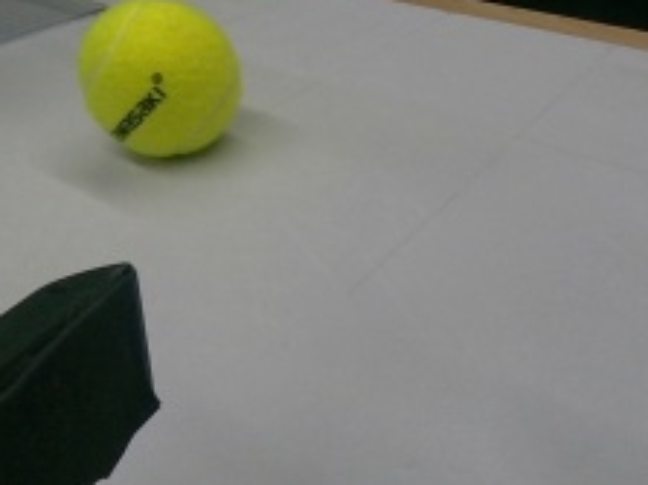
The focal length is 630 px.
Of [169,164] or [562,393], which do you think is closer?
[562,393]

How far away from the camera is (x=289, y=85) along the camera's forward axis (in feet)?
1.165

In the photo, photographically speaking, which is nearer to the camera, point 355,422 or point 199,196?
point 355,422

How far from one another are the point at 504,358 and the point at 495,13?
1.227ft

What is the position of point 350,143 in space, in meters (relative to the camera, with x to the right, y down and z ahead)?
(0.013, -0.046, 0.298)

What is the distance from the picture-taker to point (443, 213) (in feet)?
0.814

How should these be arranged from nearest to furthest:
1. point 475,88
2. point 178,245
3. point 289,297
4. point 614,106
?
point 289,297 → point 178,245 → point 614,106 → point 475,88

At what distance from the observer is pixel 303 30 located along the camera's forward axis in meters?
0.431

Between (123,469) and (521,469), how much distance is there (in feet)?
0.332

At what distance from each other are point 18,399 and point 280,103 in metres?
0.287

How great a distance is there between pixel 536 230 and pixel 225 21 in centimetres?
30.0

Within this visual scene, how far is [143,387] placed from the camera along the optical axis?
8.9 centimetres

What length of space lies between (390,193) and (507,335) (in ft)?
0.298

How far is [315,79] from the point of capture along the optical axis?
1.184 feet

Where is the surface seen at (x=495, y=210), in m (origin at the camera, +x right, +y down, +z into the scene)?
(0.069, -0.013, 0.247)

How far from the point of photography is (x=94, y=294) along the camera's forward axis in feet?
0.267

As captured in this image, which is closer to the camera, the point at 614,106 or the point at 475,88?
the point at 614,106

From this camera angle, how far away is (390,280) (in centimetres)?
21.7

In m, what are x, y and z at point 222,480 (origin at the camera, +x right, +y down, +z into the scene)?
(-0.025, 0.060, 0.160)

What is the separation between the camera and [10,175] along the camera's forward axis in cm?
29.2

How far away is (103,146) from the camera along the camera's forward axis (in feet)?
1.015

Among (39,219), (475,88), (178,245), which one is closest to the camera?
(178,245)

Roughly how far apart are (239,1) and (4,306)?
33.8 centimetres
